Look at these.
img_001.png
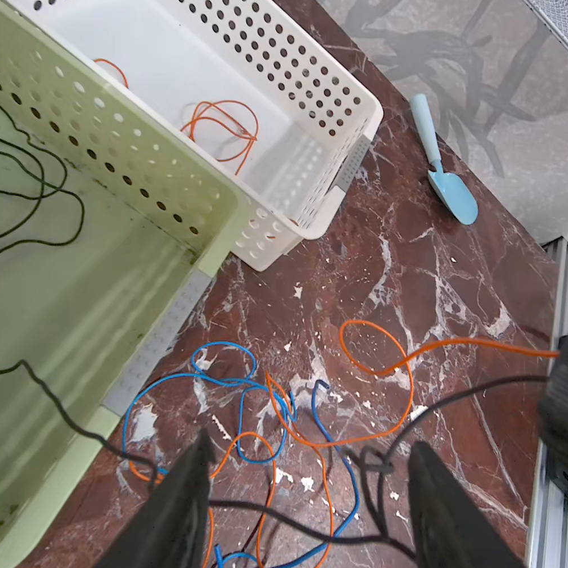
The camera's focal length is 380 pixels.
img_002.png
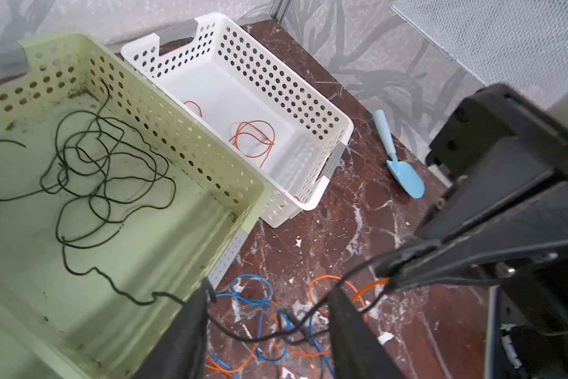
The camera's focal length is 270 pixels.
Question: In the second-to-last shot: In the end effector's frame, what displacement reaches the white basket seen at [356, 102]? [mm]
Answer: 51 right, 33 up, 368 forward

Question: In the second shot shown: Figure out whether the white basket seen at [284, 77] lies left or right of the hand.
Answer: right

